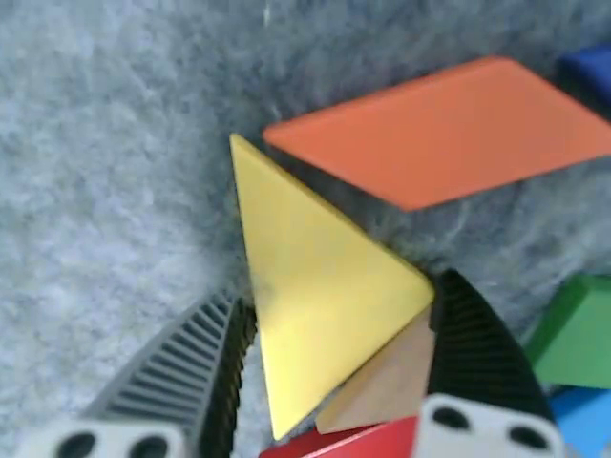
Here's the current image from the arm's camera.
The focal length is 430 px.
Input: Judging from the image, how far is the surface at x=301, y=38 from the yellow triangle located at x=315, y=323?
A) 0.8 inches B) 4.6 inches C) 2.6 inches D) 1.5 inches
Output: C) 2.6 inches
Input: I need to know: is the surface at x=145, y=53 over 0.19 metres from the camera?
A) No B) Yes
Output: A) No
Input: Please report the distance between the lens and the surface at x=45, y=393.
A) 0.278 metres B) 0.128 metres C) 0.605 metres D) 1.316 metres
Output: B) 0.128 metres
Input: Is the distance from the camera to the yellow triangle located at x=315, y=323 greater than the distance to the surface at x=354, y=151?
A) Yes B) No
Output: A) Yes
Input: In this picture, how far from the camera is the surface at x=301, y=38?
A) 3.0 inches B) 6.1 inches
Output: A) 3.0 inches
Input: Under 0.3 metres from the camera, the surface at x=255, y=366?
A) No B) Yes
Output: B) Yes
